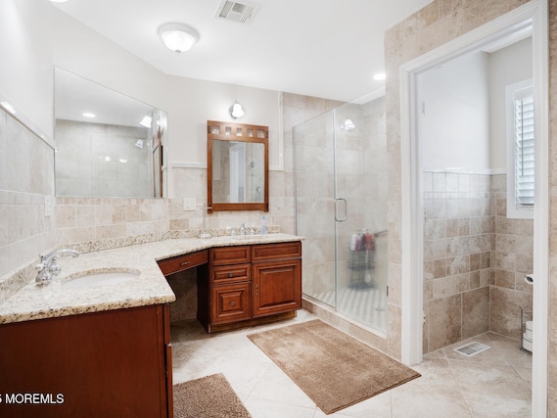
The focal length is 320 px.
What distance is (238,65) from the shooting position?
2.81m

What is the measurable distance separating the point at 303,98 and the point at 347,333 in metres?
2.55

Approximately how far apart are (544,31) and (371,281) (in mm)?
2194

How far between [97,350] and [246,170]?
2419 mm

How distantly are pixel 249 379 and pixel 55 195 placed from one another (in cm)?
175

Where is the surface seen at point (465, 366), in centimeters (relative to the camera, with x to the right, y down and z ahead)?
(127, 107, 215)

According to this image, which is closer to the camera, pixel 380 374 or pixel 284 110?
pixel 380 374

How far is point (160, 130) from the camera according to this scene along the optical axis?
2854mm

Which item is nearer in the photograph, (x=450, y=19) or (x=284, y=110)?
(x=450, y=19)

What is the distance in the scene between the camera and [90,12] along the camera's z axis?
2025 millimetres

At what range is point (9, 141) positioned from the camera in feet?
3.98

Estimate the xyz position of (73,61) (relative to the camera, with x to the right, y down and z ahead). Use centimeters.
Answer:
(-139, -101, 215)

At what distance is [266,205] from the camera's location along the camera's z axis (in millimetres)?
3390

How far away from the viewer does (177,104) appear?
3.02 metres

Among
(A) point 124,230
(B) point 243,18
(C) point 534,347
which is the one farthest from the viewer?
(A) point 124,230

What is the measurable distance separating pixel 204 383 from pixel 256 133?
234cm

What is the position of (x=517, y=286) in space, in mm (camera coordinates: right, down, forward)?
(1917, 621, 2538)

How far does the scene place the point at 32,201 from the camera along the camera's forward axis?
1.53 m

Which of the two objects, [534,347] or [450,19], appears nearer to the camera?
[534,347]

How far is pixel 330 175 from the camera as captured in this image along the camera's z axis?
3.26 metres

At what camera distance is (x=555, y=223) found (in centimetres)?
139

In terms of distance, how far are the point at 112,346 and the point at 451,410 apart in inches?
67.6

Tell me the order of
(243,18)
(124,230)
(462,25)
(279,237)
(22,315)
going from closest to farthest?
1. (22,315)
2. (462,25)
3. (243,18)
4. (124,230)
5. (279,237)
